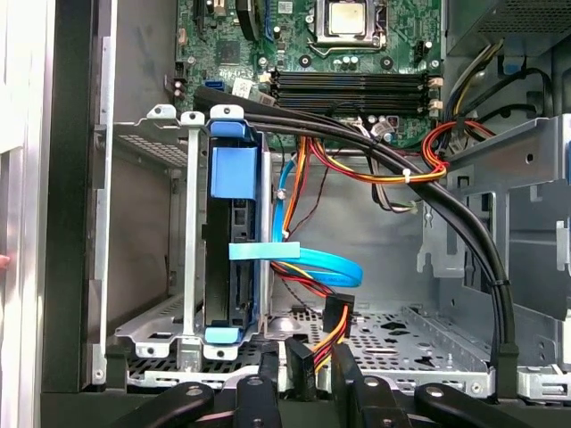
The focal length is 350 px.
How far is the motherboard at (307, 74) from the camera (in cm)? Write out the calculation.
Real size ≈ 24.1 cm
Edges: (175, 74), (439, 74)
Size in the image = 439 − 175 = 264 px
Distance = focal length × real size ÷ size in the image = 350 × 24.1 ÷ 264 = 32.0 cm
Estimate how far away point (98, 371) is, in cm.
16.9
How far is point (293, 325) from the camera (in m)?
0.28
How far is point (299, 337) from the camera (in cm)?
25.3
